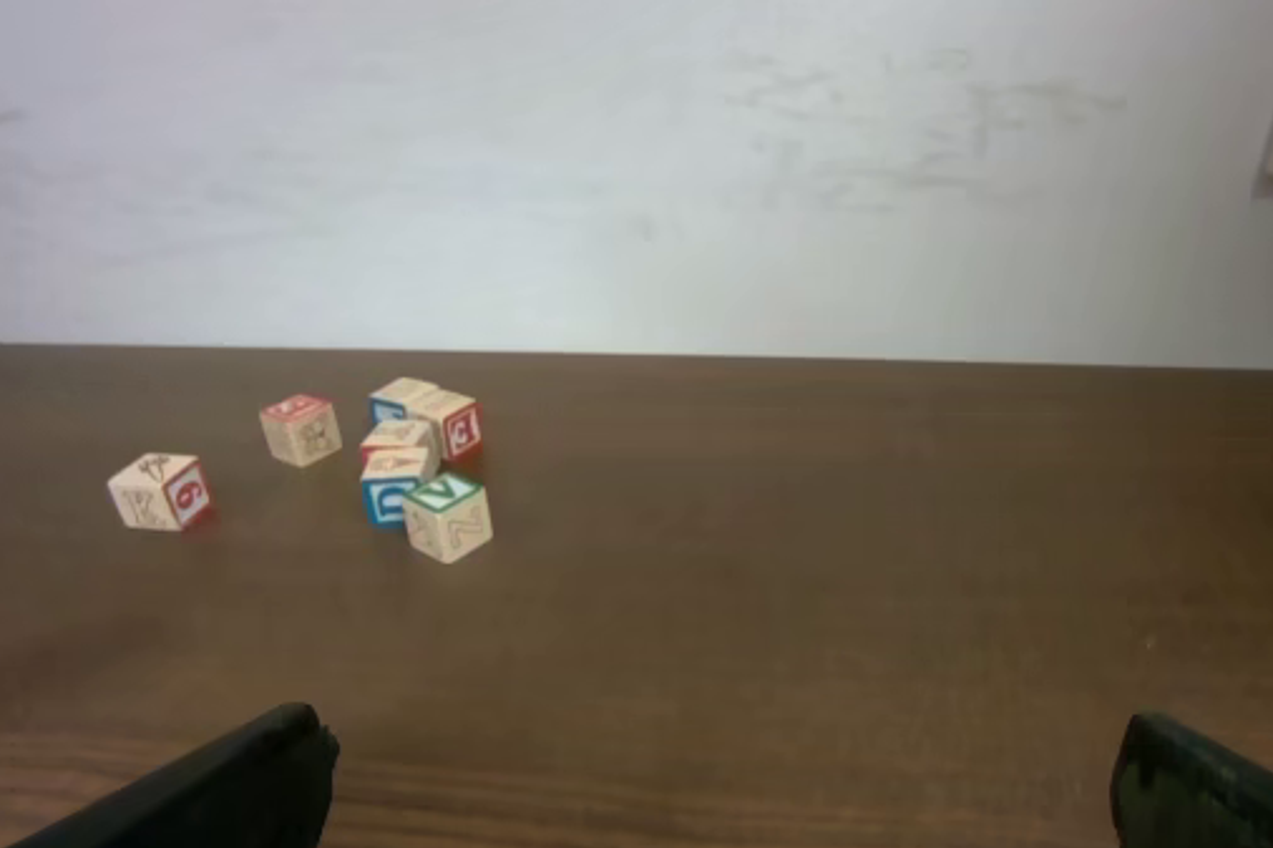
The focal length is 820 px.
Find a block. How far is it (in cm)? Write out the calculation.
Position in the image: (157, 489)
Endpoints: (159, 454), (159, 529)
Apparent span = 529 - 454 = 75 px
Real span ~ 4.0 cm
Distance from the camera = focal length * real span / apparent span = 820 * 4.0 / 75 = 43.7 cm
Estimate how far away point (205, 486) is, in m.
0.442
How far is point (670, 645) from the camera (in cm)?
35.8
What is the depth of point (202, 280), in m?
0.626
